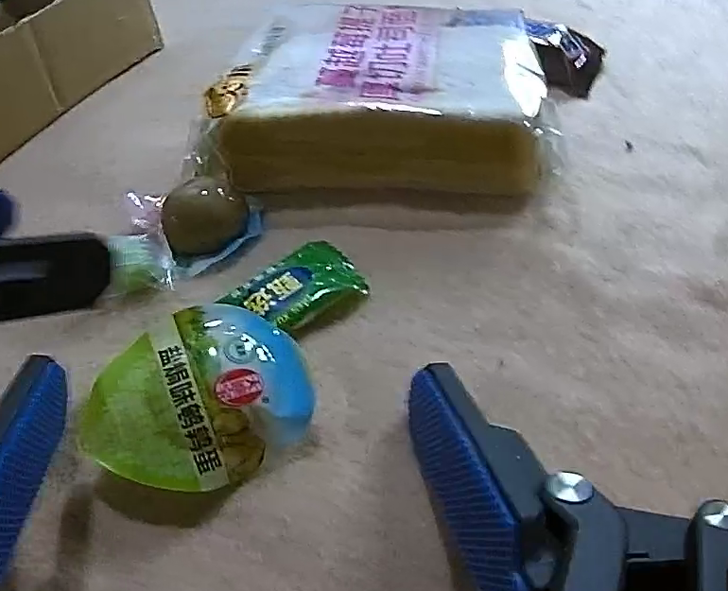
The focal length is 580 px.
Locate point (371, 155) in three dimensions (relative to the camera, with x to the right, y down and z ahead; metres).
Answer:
(0.003, -0.042, 0.175)

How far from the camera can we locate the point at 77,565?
0.107 meters

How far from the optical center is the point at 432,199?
18.3 cm

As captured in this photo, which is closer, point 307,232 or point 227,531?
point 227,531

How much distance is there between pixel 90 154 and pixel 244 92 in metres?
0.109

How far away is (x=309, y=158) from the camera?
17.8cm

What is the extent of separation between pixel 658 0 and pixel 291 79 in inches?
10.03

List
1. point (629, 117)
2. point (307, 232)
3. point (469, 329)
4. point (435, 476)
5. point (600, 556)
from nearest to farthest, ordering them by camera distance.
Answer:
point (600, 556) < point (435, 476) < point (469, 329) < point (307, 232) < point (629, 117)

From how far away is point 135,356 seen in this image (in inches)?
4.74

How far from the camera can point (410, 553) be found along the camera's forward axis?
106mm

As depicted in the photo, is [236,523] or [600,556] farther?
[236,523]

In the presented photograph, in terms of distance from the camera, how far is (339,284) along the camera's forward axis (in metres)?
0.154

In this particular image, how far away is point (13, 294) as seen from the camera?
0.344 feet

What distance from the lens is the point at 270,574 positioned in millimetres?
105

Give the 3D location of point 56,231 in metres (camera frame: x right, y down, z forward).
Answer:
(-0.116, -0.023, 0.199)

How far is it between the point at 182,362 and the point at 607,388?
0.095 m

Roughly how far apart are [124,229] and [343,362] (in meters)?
0.103

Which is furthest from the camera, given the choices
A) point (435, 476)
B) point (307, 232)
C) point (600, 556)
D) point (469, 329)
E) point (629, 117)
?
point (629, 117)

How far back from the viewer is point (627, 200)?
0.559 ft

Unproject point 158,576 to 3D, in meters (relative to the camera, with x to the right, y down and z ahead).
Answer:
(-0.039, 0.059, 0.105)

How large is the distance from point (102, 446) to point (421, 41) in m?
0.162

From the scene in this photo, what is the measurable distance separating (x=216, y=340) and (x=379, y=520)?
52mm

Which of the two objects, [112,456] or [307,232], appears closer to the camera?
[112,456]
